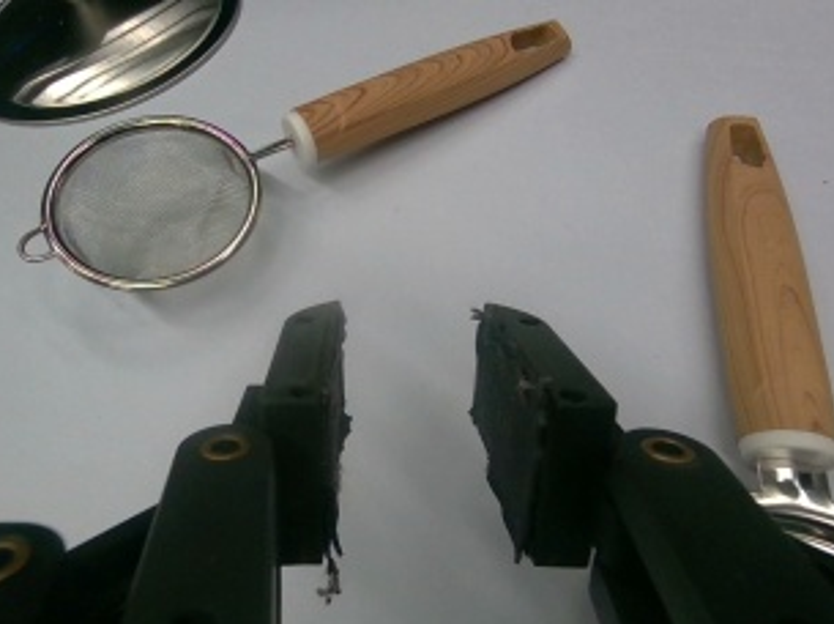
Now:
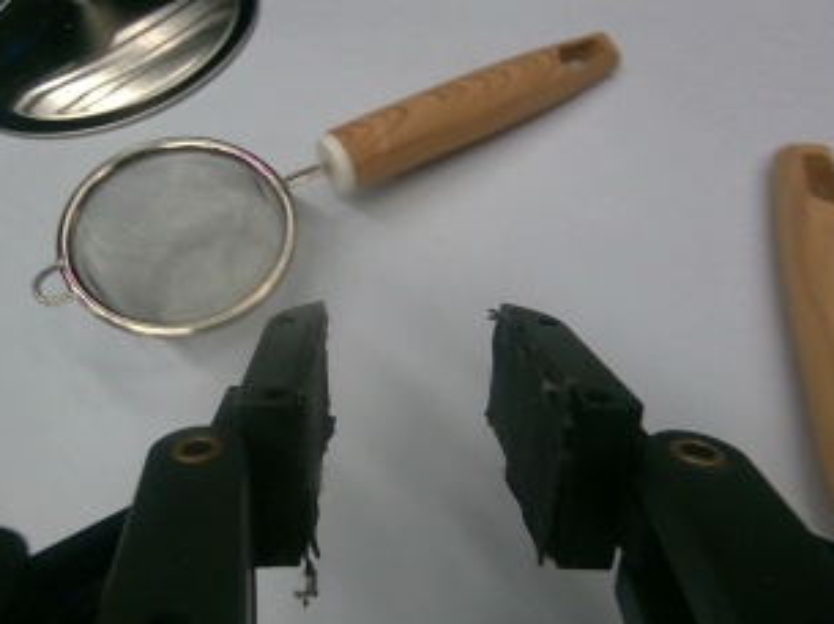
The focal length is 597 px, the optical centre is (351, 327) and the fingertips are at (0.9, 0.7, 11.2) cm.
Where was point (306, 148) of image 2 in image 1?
[276, 127]
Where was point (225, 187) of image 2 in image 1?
[199, 162]
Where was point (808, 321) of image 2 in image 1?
[726, 274]
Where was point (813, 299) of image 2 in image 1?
[732, 254]
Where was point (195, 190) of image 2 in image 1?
[171, 165]
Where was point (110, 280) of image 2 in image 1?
[92, 245]
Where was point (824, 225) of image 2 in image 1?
[746, 189]
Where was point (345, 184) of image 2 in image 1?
[309, 158]
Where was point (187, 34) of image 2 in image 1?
[173, 30]
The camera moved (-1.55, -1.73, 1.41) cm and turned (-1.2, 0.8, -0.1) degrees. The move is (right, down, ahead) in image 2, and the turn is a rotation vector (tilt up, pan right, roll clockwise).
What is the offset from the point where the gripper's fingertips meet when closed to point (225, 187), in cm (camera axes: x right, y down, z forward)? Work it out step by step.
Match in image 1: (199, 162)
Lens distortion: small
Without the rotation = (199, 162) rotated by (1.2, -0.8, 0.1) degrees = (189, 148)
Parallax in y = 148 - 187 = -39 px
Pixels from centre = 148 - 327 = -179 px
Depth = (focal length * move down - pixels from centre * move ahead) / parallax = (597 * (-1.73) - (-179) * 1.41) / (-39) = (-1032.81 - (-252.39)) / (-39) = -780.42 / (-39) = 20.0 cm
Right of the camera = (x - centre x) * depth / focal length = (225 - 351) * 20.0 / 597 = -4.2 cm
Down from the camera = (y - centre y) * depth / focal length = (187 - 327) * 20.0 / 597 = -4.7 cm
Offset = (right, down, depth) - fingertips = (-4.2, -4.7, 20.0) - (0.9, 0.7, 11.2) = (-5.1, -5.4, 8.8) cm
Between the fingers? no
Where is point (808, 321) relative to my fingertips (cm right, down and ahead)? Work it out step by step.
Match in image 1: (726, 274)
Lens distortion: small
Without the rotation = (726, 274) rotated by (1.2, -0.8, 0.1) degrees = (715, 263)
Parallax in x = 715 - 808 = -93 px
Pixels from centre = 715 - 351 = 364 px
Depth = (focal length * move right - pixels from centre * move ahead) / parallax = (597 * (-1.55) - 364 * 1.41) / (-93) = (-925.35 - 513.24) / (-93) = -1438.59 / (-93) = 15.5 cm
Right of the camera = (x - centre x) * depth / focal length = (808 - 351) * 15.5 / 597 = 11.9 cm
Down from the camera = (y - centre y) * depth / focal length = (321 - 327) * 15.5 / 597 = -0.2 cm
Offset = (right, down, depth) - fingertips = (11.9, -0.2, 15.5) - (0.9, 0.7, 11.2) = (11.0, -0.9, 4.3) cm
Between the fingers? no
